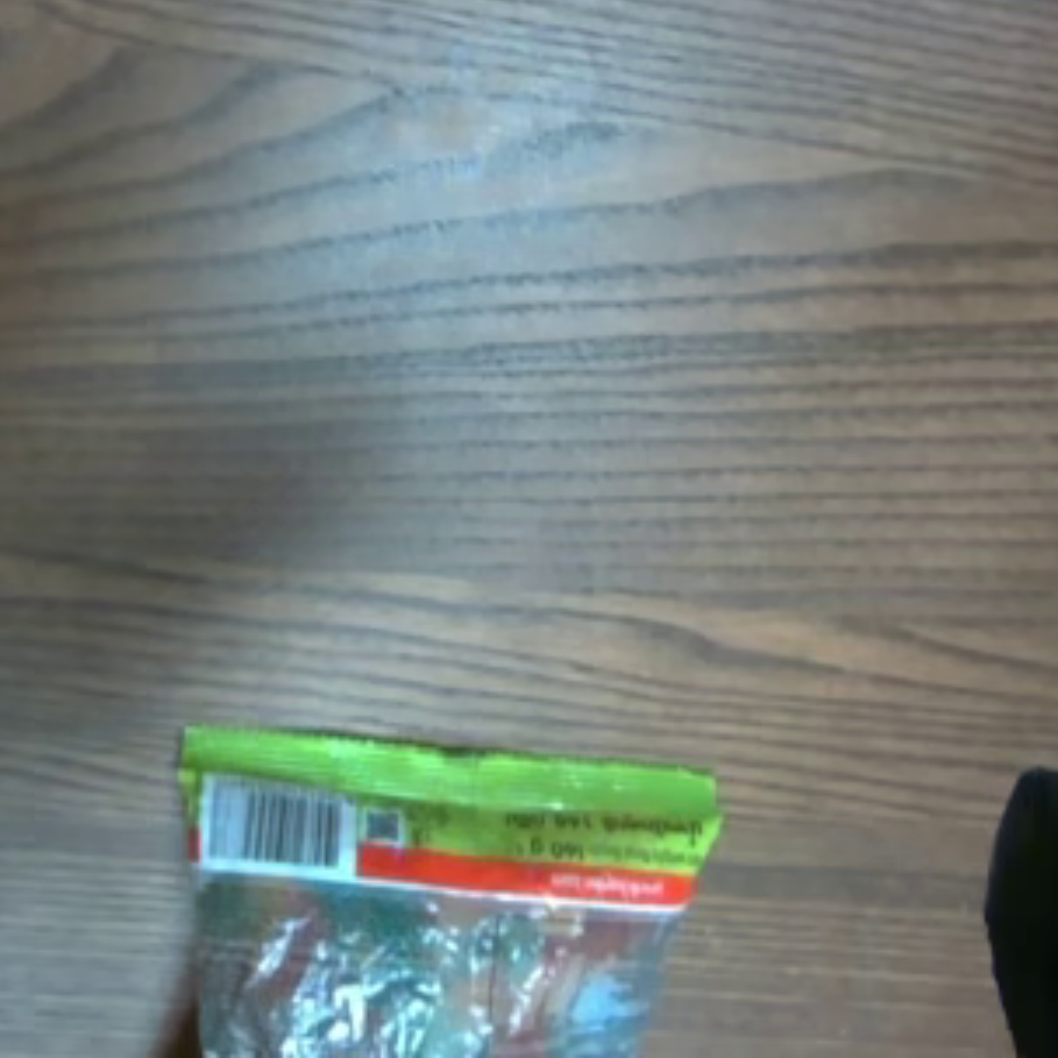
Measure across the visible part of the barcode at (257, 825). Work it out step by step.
Actual span ≈ 3.7 cm
Endpoints: (200, 821), (353, 833)
Apparent span = √((353 − 200)² + (833 − 821)²) = 153 px
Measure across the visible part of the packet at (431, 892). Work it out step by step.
Actual span ≈ 12.7 cm
Endpoints: (197, 892), (693, 892)
Apparent span = 693 − 197 = 496 px
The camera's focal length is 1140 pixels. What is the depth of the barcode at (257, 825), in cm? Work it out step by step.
Distance from the camera = focal length × actual span / apparent span = 1140 × 3.7 / 153 = 27.6 cm
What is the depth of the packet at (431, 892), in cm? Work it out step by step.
Distance from the camera = focal length × actual span / apparent span = 1140 × 12.7 / 496 = 29.2 cm
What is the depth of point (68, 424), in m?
0.273
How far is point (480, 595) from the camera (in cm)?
29.3
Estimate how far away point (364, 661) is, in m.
0.292
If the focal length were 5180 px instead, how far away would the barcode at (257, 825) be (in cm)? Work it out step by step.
Distance from the camera = focal length × actual span / apparent span = 5180 × 3.7 / 153 = 125.3 cm
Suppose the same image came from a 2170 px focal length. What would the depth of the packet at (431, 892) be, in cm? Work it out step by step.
Distance from the camera = focal length × actual span / apparent span = 2170 × 12.7 / 496 = 55.6 cm
